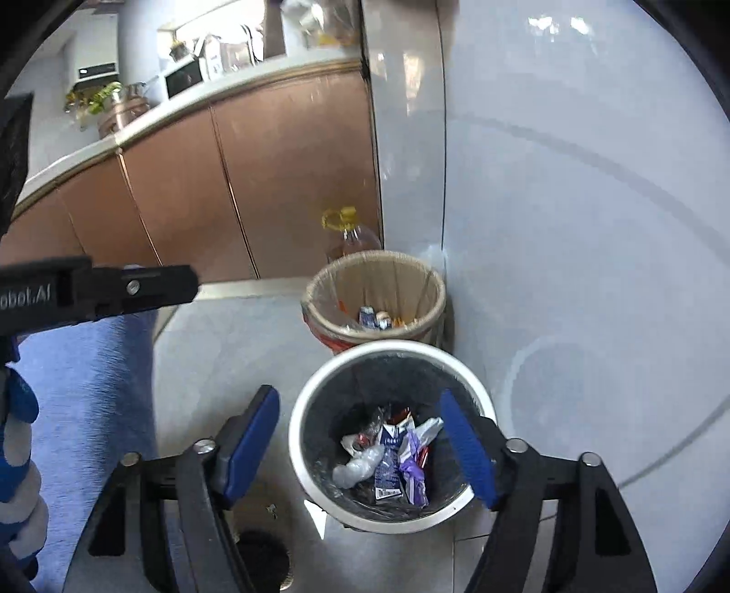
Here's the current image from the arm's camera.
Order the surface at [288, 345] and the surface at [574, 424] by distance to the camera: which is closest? It's the surface at [574, 424].
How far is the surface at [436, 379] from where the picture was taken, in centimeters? 37.4 centimeters, roughly.
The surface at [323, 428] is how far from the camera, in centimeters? 35.9 centimeters from the camera.
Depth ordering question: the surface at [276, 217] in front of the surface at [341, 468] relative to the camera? No.
